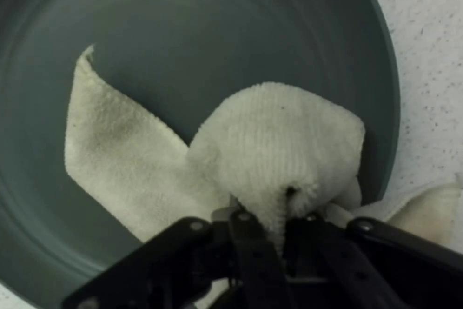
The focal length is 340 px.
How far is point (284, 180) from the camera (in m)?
0.133
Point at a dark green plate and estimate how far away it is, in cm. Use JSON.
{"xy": [193, 44], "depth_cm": 19.0}
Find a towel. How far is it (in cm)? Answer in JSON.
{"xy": [271, 156], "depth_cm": 13.8}
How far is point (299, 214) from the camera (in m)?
0.136
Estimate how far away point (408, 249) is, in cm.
10.6
